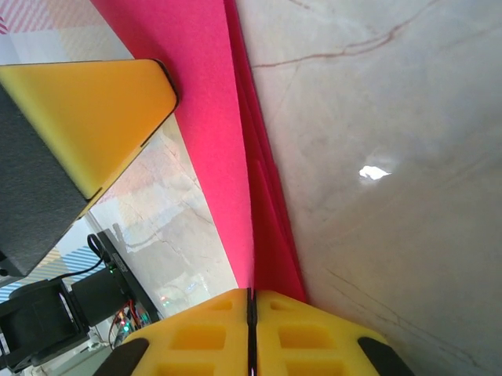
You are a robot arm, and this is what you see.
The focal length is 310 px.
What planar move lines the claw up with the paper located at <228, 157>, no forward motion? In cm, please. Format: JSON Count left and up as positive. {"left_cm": 0.7, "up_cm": 4.2}
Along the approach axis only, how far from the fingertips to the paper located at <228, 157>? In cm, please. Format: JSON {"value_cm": 1.3}
